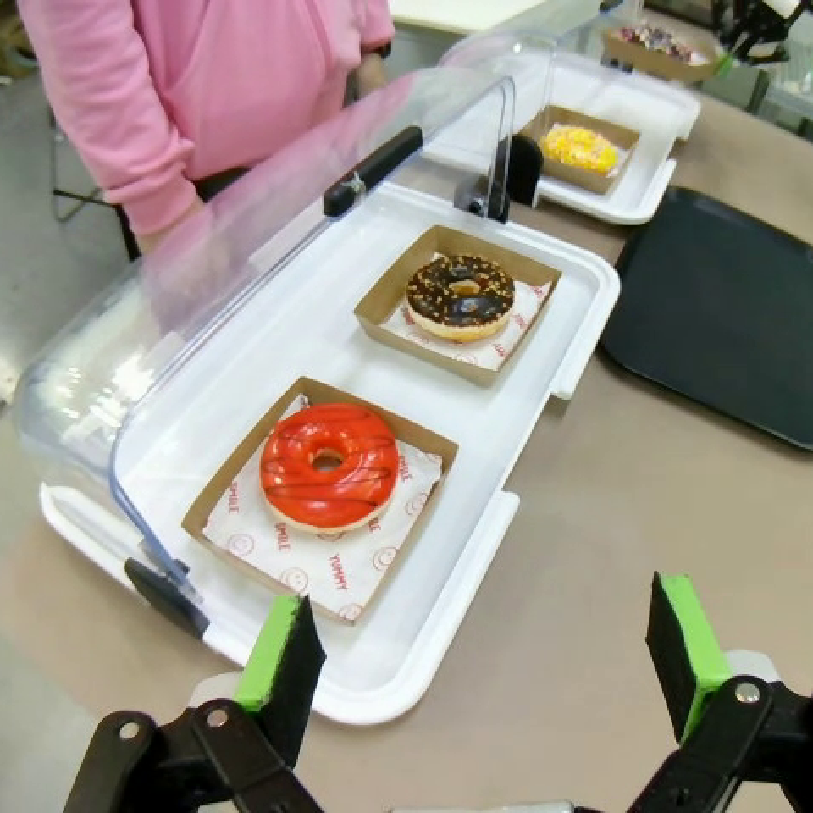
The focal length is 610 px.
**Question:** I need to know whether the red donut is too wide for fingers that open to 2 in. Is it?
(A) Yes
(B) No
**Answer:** A

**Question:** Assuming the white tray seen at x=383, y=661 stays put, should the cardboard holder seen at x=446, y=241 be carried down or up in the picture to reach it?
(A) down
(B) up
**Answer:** A

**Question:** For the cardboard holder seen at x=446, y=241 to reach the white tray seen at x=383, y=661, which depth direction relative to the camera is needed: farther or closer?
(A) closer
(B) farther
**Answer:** A

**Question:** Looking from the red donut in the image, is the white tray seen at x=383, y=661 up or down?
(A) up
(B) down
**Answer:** B

